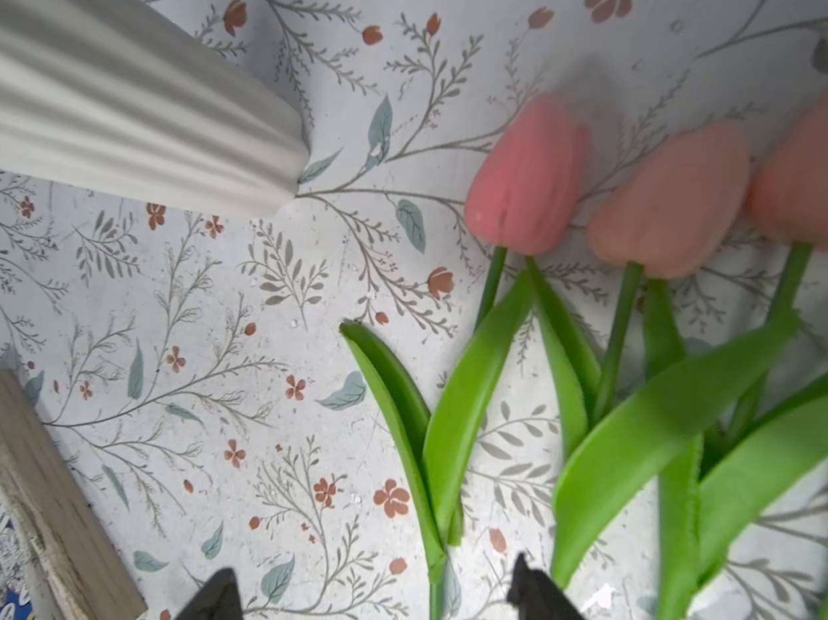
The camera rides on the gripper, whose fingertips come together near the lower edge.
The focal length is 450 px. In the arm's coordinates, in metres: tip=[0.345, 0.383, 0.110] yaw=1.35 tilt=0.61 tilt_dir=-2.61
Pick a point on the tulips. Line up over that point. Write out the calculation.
Tulips: pixel (524, 177)
Where the gripper would land: (489, 467)
Gap right in the picture ≈ 0.017 m
Gap up in the picture ≈ 0.098 m
Picture right, in the arm's axes = (cos(yaw), sin(yaw)) = (cos(1.35), sin(1.35)) = (0.219, 0.976)
Picture up, in the arm's axes = (-sin(yaw), cos(yaw)) = (-0.976, 0.219)
Move = gap right * picture right + gap up * picture up = 0.017 * (0.219, 0.976) + 0.098 * (-0.976, 0.219) = (-0.092, 0.038) m
New position = tip + move = (0.345, 0.383) + (-0.092, 0.038) = (0.253, 0.421) m
Length of the move = sqrt((-0.092)^2 + 0.038^2) = 0.100 m
Lined up before moving (within 0.02 m)? 0.100 >= 0.02, so no
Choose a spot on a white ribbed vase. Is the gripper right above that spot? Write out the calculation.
White ribbed vase: pixel (43, 89)
Where the gripper would land: (489, 467)
Gap right in the picture ≈ -0.088 m
Gap up in the picture ≈ 0.107 m
Picture right, in the arm's axes = (cos(yaw), sin(yaw)) = (cos(1.35), sin(1.35)) = (0.219, 0.976)
Picture up, in the arm's axes = (-sin(yaw), cos(yaw)) = (-0.976, 0.219)
Move = gap right * picture right + gap up * picture up = -0.088 * (0.219, 0.976) + 0.107 * (-0.976, 0.219) = (-0.124, -0.062) m
New position = tip + move = (0.345, 0.383) + (-0.124, -0.062) = (0.221, 0.321) m
Length of the move = sqrt((-0.124)^2 + (-0.062)^2) = 0.139 m
Lined up (within 0.02 m)? 0.139 >= 0.02, so no
